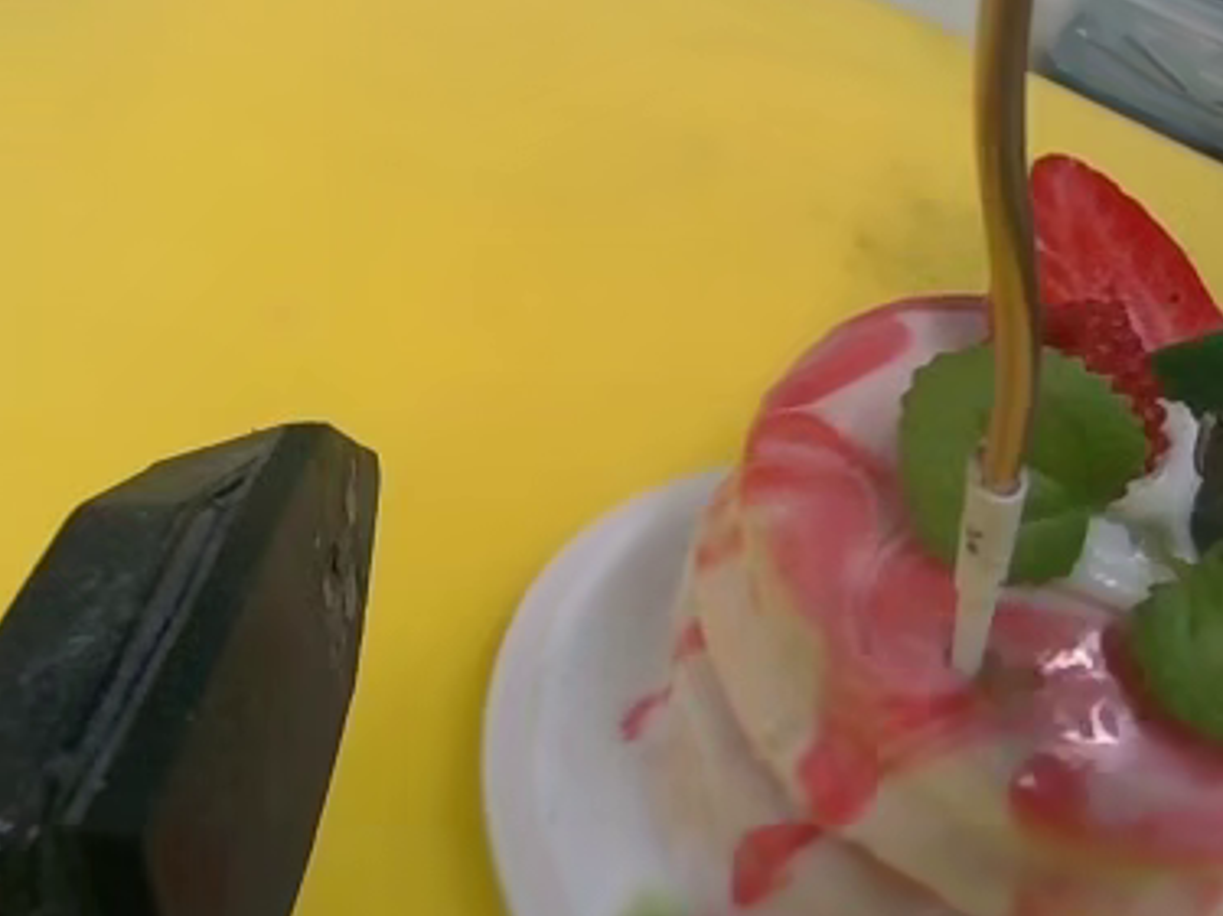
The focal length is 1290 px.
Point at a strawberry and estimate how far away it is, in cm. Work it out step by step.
Pixel: (1094, 330)
Opposite edges: (1066, 305), (1163, 420)
Size in the image = √((1163 − 1066)² + (420 − 305)²) = 150 px
True size ≈ 1.6 cm
Distance = focal length × true size / size in the image = 1290 × 1.6 / 150 = 13.8 cm
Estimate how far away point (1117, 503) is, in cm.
12.9
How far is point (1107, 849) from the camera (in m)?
0.12
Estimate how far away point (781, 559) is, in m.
0.13
